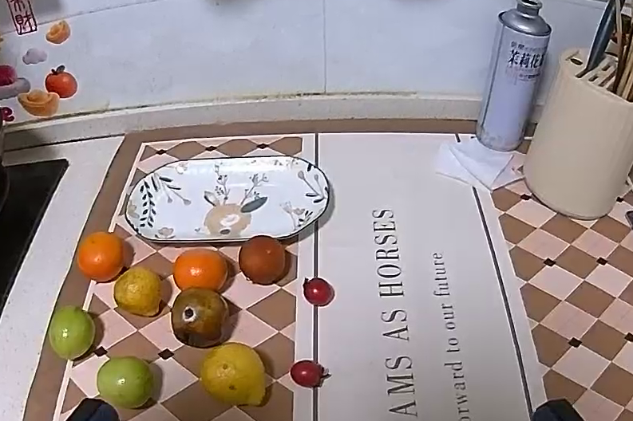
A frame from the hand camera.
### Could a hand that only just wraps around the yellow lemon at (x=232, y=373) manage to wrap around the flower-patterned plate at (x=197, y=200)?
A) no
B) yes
A

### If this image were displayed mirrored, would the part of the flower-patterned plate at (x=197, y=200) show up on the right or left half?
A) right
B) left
A

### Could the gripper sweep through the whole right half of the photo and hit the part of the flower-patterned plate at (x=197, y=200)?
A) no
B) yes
A

